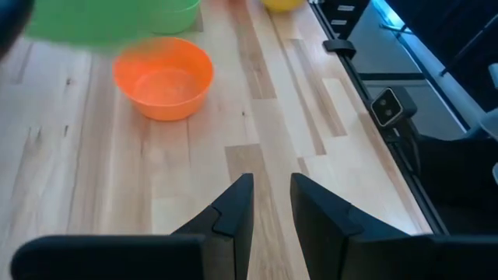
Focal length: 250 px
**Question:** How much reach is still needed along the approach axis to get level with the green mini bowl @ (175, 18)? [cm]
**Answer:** About 32.8cm

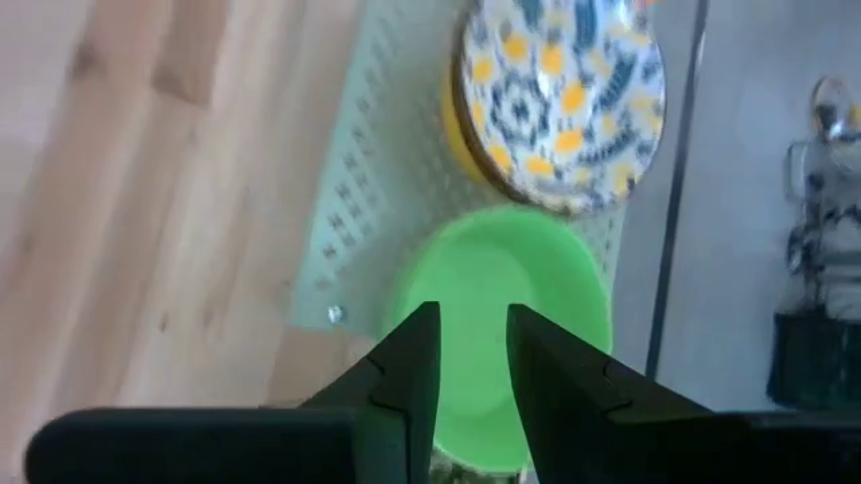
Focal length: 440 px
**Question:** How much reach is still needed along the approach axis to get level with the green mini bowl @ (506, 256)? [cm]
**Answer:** About 12.6cm

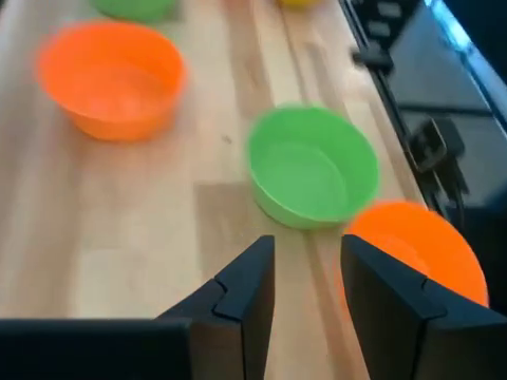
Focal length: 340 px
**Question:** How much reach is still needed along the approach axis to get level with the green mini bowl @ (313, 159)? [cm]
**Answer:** About 24.2cm

